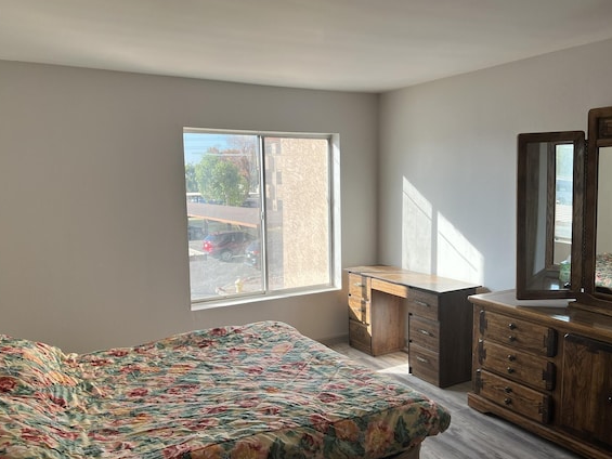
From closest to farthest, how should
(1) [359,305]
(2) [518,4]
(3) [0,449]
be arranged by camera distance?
(3) [0,449]
(2) [518,4]
(1) [359,305]

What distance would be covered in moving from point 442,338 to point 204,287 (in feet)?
6.89

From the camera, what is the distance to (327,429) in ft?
6.68

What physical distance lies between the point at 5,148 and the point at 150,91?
111 cm

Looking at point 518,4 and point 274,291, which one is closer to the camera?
point 518,4

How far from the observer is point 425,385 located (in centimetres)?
389

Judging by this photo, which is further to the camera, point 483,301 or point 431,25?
point 483,301

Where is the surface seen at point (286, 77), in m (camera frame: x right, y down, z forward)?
(-0.16, -1.25, 4.09)

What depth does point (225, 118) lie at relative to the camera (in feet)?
14.1

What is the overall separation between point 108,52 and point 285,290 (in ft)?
8.60

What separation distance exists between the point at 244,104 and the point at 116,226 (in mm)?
1508

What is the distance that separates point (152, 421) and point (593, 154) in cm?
289

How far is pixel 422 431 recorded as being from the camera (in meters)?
2.22

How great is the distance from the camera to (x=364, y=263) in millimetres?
5161

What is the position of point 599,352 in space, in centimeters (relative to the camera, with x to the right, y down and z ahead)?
(160, 67, 266)

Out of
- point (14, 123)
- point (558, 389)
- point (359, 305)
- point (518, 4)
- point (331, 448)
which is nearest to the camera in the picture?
point (331, 448)

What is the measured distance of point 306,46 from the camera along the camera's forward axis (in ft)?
10.2

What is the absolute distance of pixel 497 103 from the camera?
3.84m

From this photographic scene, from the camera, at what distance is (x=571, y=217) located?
3.16 metres

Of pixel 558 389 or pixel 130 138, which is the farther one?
pixel 130 138

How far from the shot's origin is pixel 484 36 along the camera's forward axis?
296 cm

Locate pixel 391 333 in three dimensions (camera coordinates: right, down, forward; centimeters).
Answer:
(82, 100, 470)

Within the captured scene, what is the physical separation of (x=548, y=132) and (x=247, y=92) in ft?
8.08
